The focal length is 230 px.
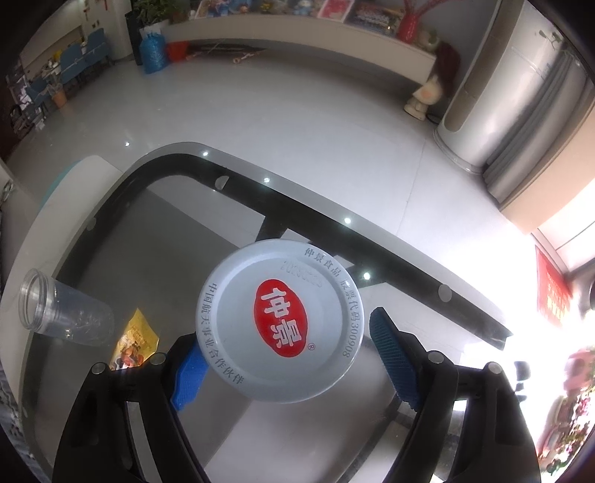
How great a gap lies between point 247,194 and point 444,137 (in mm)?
1297

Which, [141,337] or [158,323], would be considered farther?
[158,323]

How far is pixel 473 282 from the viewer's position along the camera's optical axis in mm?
704

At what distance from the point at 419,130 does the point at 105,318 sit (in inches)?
58.91

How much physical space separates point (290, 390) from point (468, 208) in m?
1.17

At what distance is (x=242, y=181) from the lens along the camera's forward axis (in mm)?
243

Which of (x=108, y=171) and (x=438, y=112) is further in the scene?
(x=438, y=112)

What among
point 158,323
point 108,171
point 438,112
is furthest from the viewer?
point 438,112

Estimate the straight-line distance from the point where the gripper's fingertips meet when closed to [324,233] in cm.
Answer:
12.9

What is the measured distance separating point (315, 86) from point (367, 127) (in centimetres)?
51.2

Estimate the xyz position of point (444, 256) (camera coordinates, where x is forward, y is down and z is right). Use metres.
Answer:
(0.738, 0.014, 0.558)

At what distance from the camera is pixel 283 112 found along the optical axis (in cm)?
101.9

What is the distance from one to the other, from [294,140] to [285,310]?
99.0 cm

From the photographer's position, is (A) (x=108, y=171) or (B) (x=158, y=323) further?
(A) (x=108, y=171)

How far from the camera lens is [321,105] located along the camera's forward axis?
106.6 centimetres

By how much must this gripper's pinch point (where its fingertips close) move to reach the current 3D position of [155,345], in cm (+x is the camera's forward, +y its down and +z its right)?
(1.9, 3.8, -11.5)

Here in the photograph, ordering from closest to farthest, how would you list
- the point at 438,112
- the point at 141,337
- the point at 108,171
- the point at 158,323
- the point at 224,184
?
the point at 141,337 → the point at 158,323 → the point at 224,184 → the point at 108,171 → the point at 438,112

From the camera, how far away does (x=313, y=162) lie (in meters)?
0.87

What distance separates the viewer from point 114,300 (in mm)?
209

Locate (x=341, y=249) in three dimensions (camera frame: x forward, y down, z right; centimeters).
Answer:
(24.4, -0.3, 4.9)

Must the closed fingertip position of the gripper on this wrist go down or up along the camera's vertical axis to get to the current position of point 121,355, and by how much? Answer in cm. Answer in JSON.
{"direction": "down", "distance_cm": 5.2}

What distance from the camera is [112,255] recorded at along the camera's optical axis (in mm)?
231

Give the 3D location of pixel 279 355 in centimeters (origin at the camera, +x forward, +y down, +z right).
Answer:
(6.9, 3.3, -0.6)

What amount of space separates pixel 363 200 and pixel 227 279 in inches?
31.67

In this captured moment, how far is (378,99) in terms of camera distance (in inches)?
45.80

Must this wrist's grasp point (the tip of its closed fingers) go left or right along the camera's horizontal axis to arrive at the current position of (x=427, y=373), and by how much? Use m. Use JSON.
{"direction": "right", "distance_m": 0.047}

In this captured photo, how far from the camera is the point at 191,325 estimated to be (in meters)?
0.21
